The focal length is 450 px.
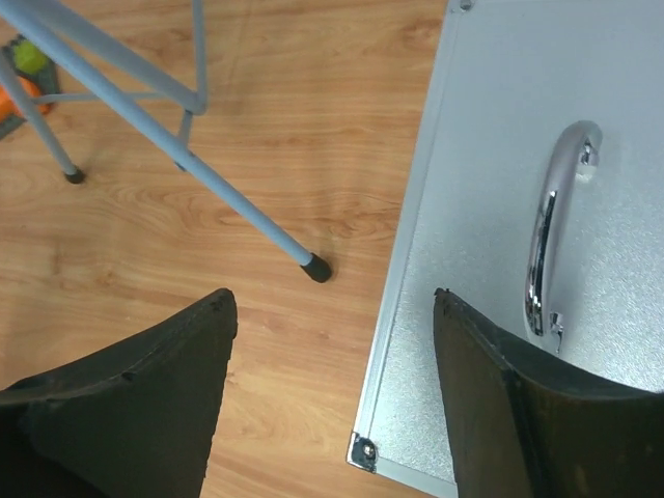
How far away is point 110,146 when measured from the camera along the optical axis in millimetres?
545

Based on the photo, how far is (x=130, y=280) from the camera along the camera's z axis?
50.3 cm

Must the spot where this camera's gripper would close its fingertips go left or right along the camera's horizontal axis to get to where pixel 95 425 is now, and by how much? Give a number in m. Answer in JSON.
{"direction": "left", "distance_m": 0.037}

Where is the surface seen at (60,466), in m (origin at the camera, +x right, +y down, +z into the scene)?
(-0.038, 0.031, 0.064)

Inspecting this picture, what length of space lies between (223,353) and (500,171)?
0.193m

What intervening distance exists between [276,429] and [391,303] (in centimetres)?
22.4

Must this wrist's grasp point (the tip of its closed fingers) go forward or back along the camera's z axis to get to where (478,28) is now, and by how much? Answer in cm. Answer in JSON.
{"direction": "forward", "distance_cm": 12.3}

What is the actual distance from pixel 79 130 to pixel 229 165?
0.244 m

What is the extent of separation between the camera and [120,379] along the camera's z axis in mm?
79

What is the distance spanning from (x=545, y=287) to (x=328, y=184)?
0.283 m

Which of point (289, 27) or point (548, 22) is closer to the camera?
point (548, 22)

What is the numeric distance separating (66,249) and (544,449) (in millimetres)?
604

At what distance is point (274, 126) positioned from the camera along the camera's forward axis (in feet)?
1.495

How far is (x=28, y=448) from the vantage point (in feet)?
0.189

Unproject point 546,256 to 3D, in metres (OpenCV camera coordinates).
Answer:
(0.079, 0.003, 0.161)

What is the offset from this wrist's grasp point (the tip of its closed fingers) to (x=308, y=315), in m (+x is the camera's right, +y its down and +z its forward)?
(-0.020, 0.044, 0.262)

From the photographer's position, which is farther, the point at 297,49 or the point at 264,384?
the point at 297,49

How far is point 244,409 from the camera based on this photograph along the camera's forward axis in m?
0.424

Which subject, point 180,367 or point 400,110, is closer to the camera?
point 180,367

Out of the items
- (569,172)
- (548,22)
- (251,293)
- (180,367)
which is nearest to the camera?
(180,367)

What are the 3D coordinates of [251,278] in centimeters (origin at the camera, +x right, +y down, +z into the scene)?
(-7.9, 2.9, 44.1)

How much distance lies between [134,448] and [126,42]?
0.604 m

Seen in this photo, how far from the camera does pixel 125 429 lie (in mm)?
80

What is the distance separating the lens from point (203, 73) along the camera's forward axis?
42.5cm

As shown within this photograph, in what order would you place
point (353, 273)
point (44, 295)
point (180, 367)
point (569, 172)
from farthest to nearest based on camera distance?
point (44, 295) > point (353, 273) > point (569, 172) > point (180, 367)

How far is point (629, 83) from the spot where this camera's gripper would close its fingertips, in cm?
21.3

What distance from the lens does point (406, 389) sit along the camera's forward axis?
228 mm
